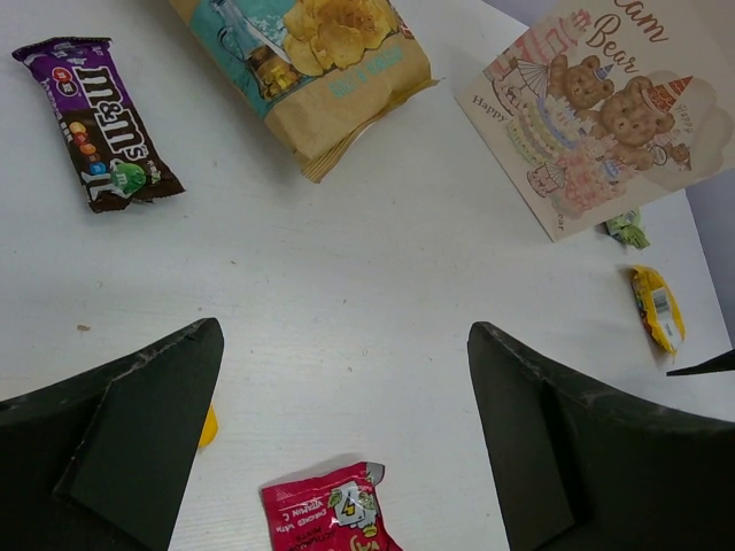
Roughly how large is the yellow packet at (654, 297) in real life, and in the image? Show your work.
Real span: about 11.4 cm
Edges: (642, 267), (676, 352)
Apparent span = sqrt((676 - 642)^2 + (352 - 267)^2) = 92 px
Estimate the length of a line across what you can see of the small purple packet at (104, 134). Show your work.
Real span: about 12.2 cm
Edges: (56, 38), (137, 200)
Apparent span = sqrt((137 - 56)^2 + (200 - 38)^2) = 181 px
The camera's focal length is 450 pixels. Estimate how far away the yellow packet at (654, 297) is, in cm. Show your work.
Distance from the camera = focal length * real span / apparent span = 450 * 11.4 / 92 = 55.8 cm
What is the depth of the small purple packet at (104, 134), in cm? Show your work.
Distance from the camera = focal length * real span / apparent span = 450 * 12.2 / 181 = 30.3 cm
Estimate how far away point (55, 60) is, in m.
0.293
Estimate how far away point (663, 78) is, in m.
0.387
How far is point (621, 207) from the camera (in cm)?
46.9
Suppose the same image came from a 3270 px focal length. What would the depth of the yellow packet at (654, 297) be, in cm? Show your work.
Distance from the camera = focal length * real span / apparent span = 3270 * 11.4 / 92 = 405.2 cm
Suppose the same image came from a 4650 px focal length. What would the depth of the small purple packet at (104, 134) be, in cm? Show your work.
Distance from the camera = focal length * real span / apparent span = 4650 * 12.2 / 181 = 313.4 cm
